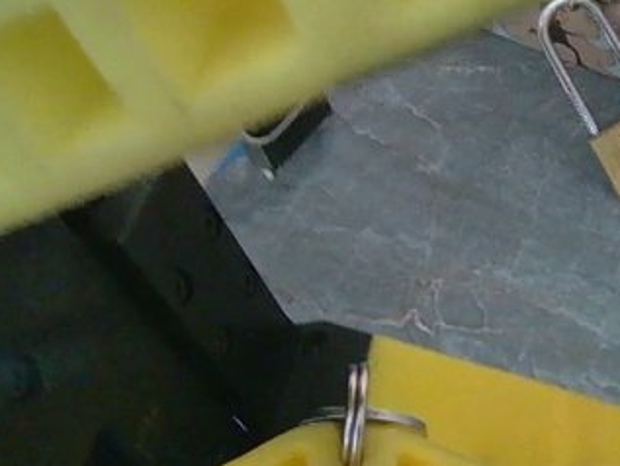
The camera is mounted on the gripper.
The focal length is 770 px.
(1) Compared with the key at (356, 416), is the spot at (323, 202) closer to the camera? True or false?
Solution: false
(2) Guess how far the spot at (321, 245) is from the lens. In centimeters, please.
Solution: Roughly 32.6 centimeters.
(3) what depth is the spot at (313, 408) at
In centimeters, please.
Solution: The depth is 14.8 centimeters.
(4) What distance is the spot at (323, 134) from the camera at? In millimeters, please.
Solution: Around 357 millimeters.
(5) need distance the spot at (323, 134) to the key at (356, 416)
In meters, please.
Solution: Close to 0.275 meters.
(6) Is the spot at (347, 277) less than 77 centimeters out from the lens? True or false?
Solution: true
